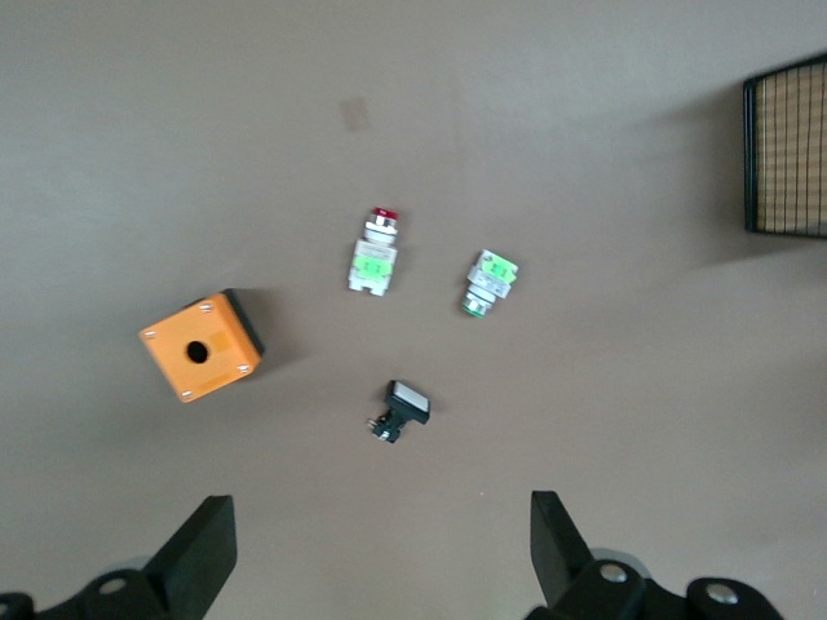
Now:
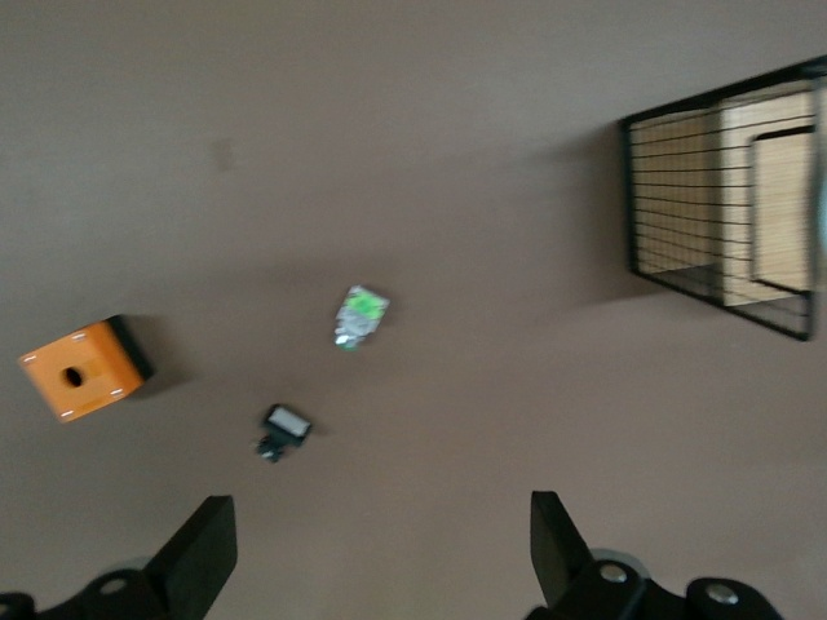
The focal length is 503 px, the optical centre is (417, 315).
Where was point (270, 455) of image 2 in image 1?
[387, 435]
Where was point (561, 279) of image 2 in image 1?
[683, 241]
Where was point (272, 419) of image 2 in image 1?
[394, 394]
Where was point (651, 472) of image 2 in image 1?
[763, 435]
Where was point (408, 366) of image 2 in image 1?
[532, 334]
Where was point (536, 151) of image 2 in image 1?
[665, 111]
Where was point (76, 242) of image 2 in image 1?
[188, 209]
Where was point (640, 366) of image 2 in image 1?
[755, 327]
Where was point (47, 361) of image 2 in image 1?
[168, 335]
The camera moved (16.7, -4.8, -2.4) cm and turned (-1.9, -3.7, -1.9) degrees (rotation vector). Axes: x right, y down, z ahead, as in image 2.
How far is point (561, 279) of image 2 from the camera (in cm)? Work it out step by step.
In image 1: (683, 241)
Lens distortion: small
Corrected for the turn = (683, 241) rotated by (1.9, 3.7, 1.9) degrees = (730, 231)
Parallax in x = 730 - 561 = 169 px
Pixels from centre = 730 - 417 = 313 px
Depth = (focal length * move right - pixels from centre * move ahead) / parallax = (503 * 16.7 - 313 * (-2.4)) / 169 = (8400.1 - (-751.2)) / 169 = 9151.3 / 169 = 54.1 cm
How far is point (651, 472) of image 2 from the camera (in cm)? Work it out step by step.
In image 1: (763, 435)
Lens distortion: small
Corrected for the turn = (763, 435) rotated by (1.9, 3.7, 1.9) degrees = (806, 435)
Parallax in x = 806 - 651 = 155 px
Pixels from centre = 806 - 417 = 389 px
Depth = (focal length * move right - pixels from centre * move ahead) / parallax = (503 * 16.7 - 389 * (-2.4)) / 155 = (8400.1 - (-933.6)) / 155 = 9333.7 / 155 = 60.2 cm
